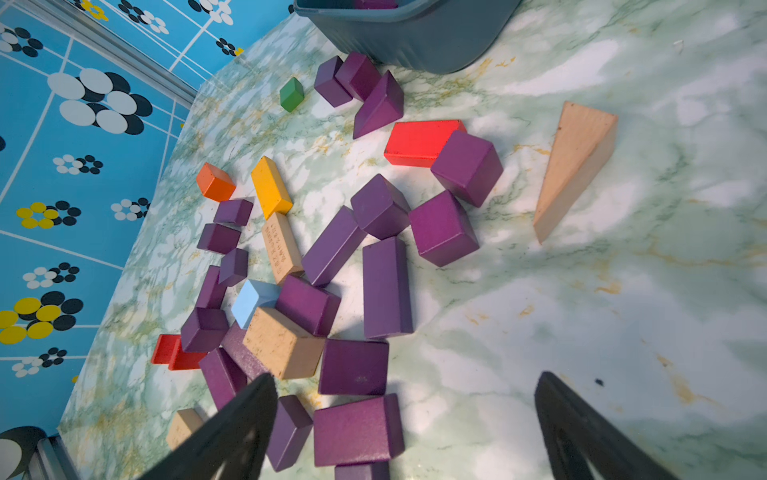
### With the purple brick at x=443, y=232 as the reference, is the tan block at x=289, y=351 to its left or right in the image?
Left

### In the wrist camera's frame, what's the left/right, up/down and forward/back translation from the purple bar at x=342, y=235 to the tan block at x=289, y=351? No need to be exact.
30 mm to the left, 73 mm down and 30 mm back

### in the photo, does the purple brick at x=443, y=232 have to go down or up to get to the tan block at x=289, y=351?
Down

